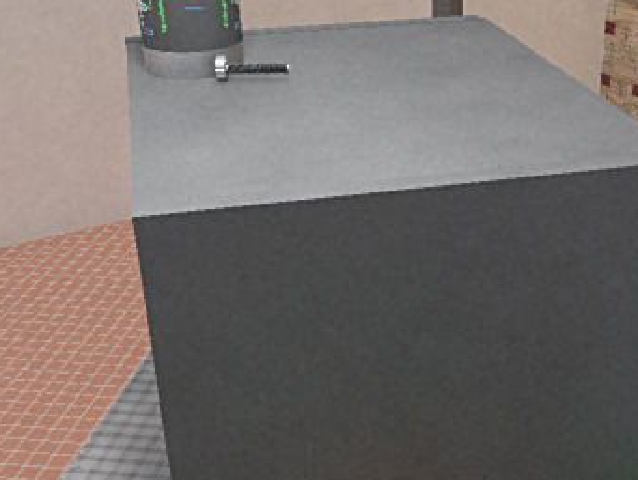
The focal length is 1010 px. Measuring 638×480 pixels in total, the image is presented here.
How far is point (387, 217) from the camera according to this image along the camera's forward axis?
421mm

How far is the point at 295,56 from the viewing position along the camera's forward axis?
0.62 m

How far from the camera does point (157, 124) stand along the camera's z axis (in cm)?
50.9

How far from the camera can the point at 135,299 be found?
284.8 centimetres

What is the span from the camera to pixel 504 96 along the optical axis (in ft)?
1.75

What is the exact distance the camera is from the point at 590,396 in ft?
1.57

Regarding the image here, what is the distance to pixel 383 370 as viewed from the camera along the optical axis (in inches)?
17.77

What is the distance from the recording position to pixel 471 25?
0.68 metres
